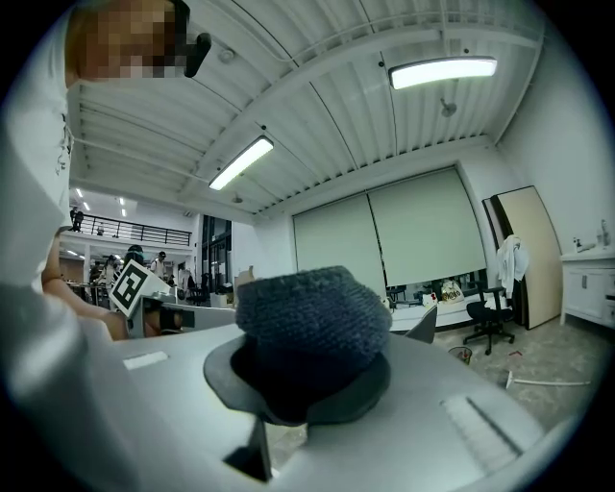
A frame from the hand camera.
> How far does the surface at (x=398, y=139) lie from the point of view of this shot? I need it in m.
As far as I can tell, the surface at (x=398, y=139) is 1.72m from the camera.
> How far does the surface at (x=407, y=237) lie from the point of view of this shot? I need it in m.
As far as I can tell, the surface at (x=407, y=237) is 2.16m from the camera.
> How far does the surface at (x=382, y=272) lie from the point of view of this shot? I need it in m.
As far as I can tell, the surface at (x=382, y=272) is 2.34m from the camera.
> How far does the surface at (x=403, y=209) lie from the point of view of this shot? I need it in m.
As far as I can tell, the surface at (x=403, y=209) is 2.23m from the camera.
